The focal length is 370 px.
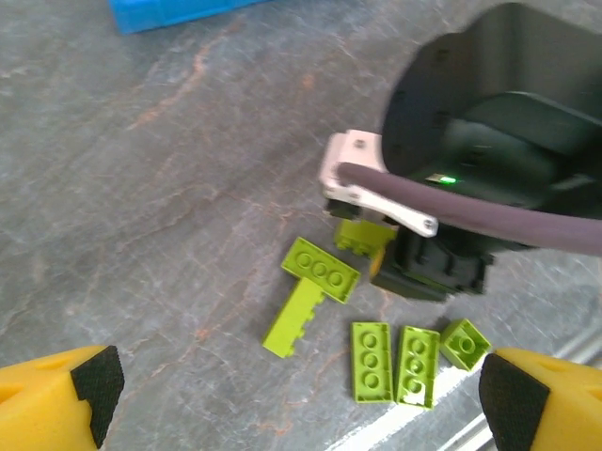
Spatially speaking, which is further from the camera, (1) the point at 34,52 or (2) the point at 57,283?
(1) the point at 34,52

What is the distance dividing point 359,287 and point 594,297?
246 mm

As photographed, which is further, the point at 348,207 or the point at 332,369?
the point at 332,369

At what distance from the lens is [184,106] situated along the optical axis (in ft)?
1.181

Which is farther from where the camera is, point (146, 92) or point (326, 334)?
point (146, 92)

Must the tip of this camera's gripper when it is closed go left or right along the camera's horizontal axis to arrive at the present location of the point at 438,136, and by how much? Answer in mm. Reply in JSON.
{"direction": "right", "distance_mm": 49}

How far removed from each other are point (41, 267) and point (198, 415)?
0.177 metres

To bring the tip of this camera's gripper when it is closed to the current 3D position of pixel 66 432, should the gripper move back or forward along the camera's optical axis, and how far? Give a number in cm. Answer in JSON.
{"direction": "back", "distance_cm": 2.0}

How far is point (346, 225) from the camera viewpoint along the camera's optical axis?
12.60 inches

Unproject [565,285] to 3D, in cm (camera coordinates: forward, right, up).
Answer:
(36.9, 27.2, -5.9)

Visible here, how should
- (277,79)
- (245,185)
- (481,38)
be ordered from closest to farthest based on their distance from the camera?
(481,38) → (245,185) → (277,79)

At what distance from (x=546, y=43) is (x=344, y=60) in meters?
0.315

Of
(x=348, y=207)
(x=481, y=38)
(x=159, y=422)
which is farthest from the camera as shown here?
(x=159, y=422)

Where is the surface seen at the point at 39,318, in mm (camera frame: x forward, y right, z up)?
(293, -205, -73)

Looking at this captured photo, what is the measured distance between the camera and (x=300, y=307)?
29.4 centimetres

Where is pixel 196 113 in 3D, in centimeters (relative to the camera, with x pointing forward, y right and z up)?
(36.0, -9.8, 11.1)

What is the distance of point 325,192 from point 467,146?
4.39 inches

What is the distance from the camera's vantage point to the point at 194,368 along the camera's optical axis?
0.300m

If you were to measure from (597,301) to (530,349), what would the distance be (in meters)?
0.096

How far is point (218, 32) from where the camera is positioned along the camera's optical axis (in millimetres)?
388

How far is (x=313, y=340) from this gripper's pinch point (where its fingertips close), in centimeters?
23.5

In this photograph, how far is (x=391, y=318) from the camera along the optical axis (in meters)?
0.334

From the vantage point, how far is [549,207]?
163mm

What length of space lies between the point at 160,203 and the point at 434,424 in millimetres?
308

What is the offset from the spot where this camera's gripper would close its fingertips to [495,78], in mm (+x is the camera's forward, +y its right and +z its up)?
(17, 59, 79)

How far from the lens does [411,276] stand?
23.6 centimetres

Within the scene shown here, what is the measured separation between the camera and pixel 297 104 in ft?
1.243
